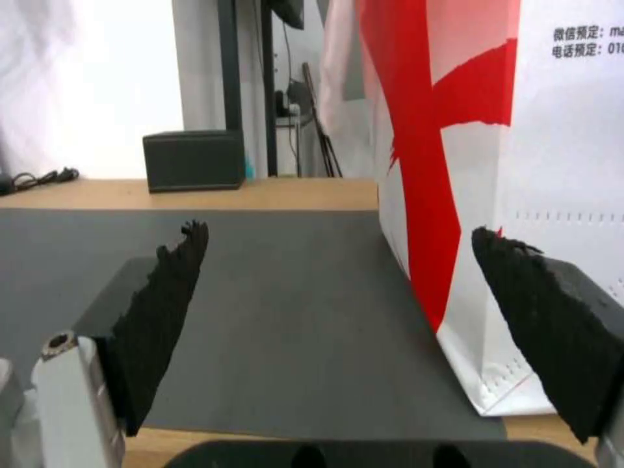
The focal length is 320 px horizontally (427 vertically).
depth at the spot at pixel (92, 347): 3 in
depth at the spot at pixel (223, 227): 20 in
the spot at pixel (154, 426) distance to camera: 9 in
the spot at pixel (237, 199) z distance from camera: 25 in
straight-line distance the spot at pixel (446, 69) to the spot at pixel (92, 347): 8 in
